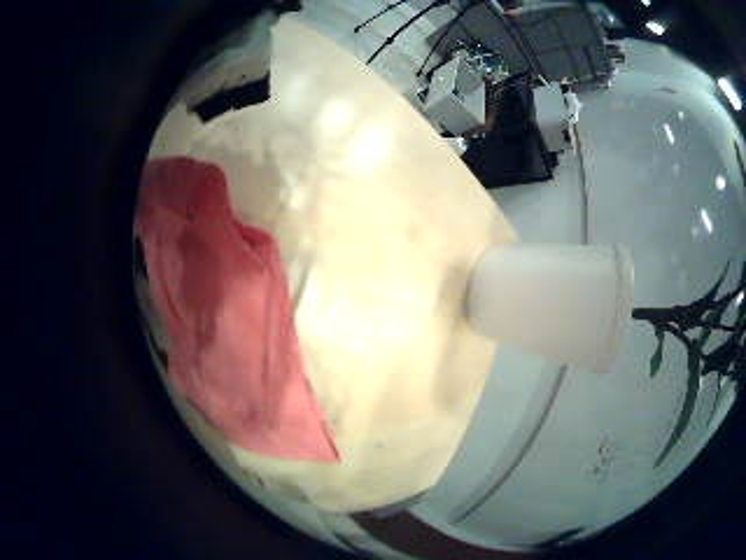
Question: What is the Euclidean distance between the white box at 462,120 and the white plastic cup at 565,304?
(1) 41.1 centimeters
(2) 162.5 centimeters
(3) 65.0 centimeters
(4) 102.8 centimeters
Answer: (4) 102.8 centimeters

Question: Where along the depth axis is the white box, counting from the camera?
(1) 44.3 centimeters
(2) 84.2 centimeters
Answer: (2) 84.2 centimeters

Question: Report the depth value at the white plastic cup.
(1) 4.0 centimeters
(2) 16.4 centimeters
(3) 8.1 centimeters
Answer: (2) 16.4 centimeters

